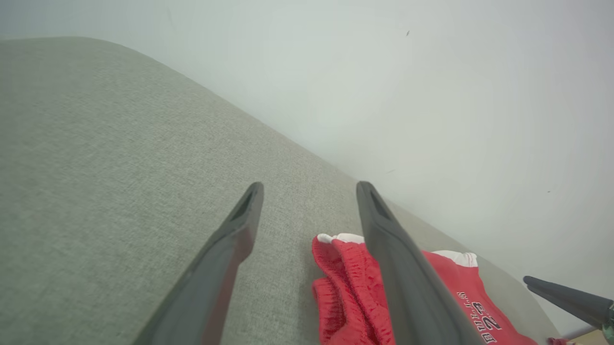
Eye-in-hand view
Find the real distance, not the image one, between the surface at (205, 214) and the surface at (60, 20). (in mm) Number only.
640
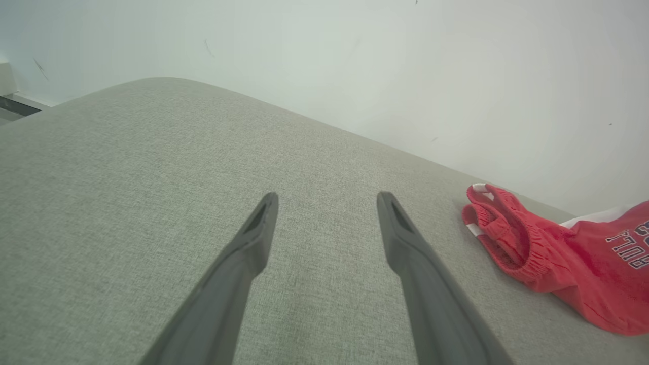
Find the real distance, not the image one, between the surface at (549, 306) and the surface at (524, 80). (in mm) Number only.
518
